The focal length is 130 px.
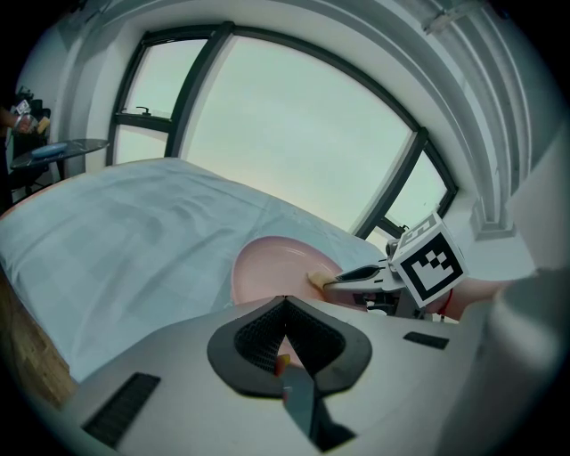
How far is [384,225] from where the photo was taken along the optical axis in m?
1.06

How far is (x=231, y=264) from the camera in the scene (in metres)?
0.22

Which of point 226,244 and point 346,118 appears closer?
point 226,244

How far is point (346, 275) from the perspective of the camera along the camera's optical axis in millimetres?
217

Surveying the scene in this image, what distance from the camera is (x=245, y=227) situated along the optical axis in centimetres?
32.8

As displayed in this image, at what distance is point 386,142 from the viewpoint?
2.580 ft

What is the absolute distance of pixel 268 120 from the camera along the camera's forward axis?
0.76 m

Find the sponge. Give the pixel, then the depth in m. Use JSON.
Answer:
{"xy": [316, 279], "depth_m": 0.223}

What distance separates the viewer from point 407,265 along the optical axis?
0.349ft

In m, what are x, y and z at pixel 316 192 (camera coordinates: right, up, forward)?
(0.247, 0.274, 0.999)

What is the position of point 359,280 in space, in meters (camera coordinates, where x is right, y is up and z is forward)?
(0.110, -0.077, 0.176)

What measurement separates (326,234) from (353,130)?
820 mm

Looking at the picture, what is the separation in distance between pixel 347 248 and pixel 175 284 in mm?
561

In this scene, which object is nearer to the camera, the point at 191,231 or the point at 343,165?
the point at 191,231

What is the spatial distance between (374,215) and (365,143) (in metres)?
0.57

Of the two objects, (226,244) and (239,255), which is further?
(226,244)

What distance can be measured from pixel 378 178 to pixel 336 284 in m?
1.11

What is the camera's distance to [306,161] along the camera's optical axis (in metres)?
0.89
